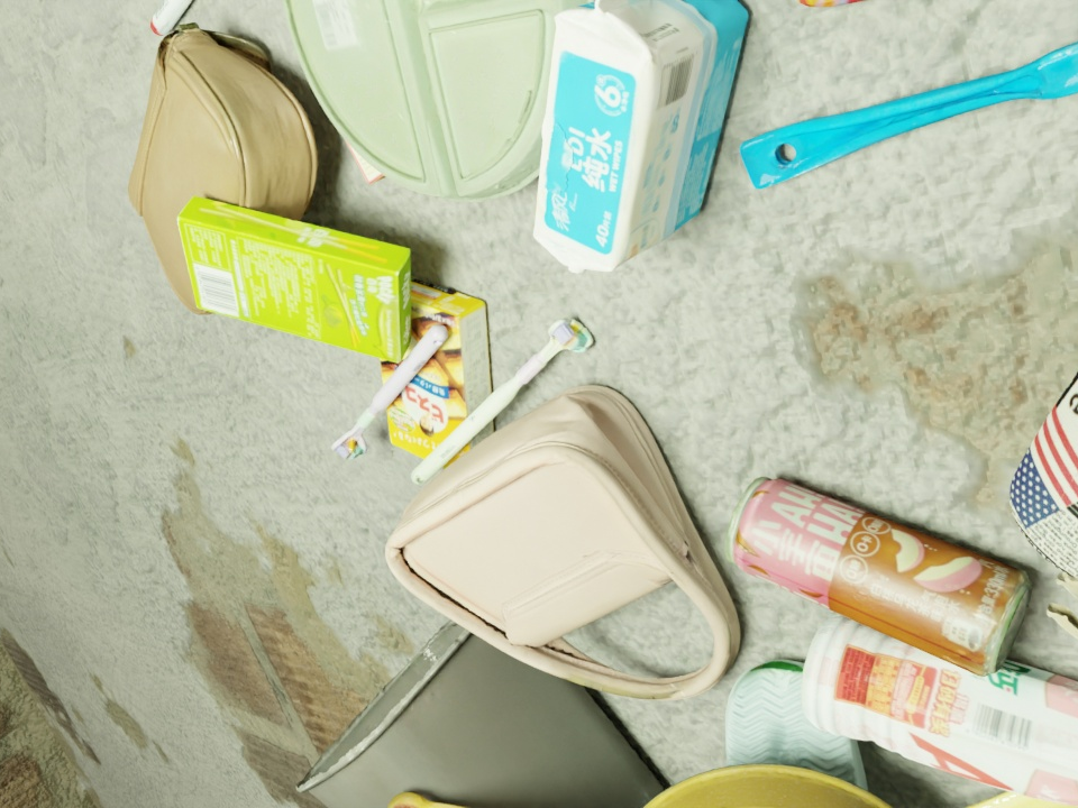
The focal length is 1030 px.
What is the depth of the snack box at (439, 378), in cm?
75.1
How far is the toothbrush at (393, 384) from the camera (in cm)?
75.4
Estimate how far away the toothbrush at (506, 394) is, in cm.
69.9
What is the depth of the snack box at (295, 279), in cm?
69.5
